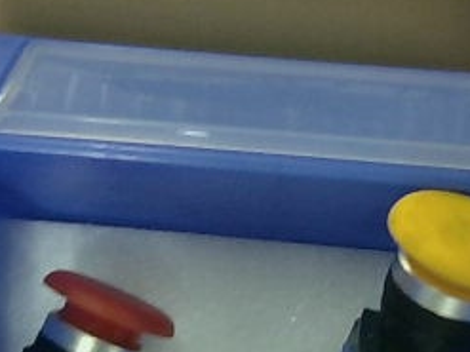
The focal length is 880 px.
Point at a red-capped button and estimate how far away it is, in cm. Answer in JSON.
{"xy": [107, 312], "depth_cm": 22.9}
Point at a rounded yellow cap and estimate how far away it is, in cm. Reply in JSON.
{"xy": [467, 246], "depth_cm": 20.0}
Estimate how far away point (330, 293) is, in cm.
26.4
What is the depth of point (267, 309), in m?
0.265
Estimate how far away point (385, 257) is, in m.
0.263
